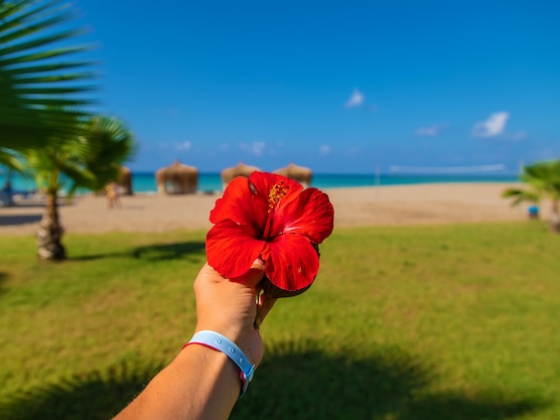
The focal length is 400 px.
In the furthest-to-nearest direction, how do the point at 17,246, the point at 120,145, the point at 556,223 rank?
the point at 556,223
the point at 17,246
the point at 120,145

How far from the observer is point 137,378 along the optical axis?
3082 millimetres

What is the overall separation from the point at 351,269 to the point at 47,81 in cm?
481

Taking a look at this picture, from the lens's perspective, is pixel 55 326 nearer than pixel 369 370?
No

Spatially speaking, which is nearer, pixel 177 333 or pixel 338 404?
pixel 338 404

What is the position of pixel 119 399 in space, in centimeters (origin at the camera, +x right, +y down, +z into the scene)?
(-114, 134, 283)

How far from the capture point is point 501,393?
2968mm

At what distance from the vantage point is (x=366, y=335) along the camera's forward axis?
3.90 metres

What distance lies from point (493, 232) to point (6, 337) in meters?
9.97

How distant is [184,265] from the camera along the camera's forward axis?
6.23 m

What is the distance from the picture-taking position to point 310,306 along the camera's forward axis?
15.1ft

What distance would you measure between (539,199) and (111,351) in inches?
452

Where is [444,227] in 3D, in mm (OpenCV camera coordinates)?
(4546, 475, 11168)

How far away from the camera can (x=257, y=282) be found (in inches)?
29.8

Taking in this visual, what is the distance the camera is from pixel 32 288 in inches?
203

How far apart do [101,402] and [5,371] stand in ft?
3.33

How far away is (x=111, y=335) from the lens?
12.6 feet

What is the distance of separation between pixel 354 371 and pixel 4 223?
12.1 m

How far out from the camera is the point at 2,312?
4.36 m

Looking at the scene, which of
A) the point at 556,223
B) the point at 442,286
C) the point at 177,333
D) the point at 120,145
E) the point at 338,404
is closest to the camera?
the point at 338,404

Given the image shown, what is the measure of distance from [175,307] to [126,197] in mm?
20970

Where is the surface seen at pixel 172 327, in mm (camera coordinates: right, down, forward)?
(-1074, 1180, 4014)

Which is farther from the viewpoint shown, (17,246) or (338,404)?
(17,246)
